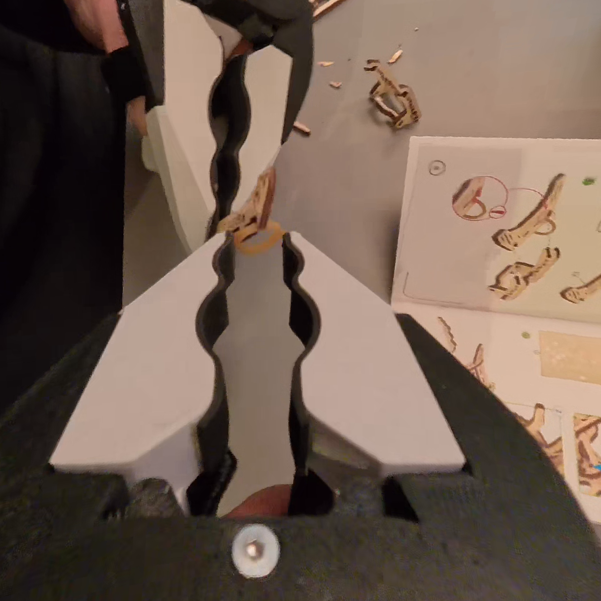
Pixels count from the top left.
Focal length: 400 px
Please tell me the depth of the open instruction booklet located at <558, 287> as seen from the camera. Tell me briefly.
The open instruction booklet located at <558, 287> lies at roughly 20.0cm from the camera.

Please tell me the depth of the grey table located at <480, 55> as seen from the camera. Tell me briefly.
The grey table located at <480, 55> lies at roughly 27.7cm from the camera.

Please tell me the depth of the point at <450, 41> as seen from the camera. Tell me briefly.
The point at <450, 41> lies at roughly 28.4cm from the camera.

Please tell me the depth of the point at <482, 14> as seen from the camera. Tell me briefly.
The point at <482, 14> lies at roughly 28.9cm from the camera.

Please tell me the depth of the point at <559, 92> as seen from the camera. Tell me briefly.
The point at <559, 92> lies at roughly 26.1cm from the camera.

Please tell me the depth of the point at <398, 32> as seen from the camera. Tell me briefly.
The point at <398, 32> lies at roughly 29.2cm from the camera.

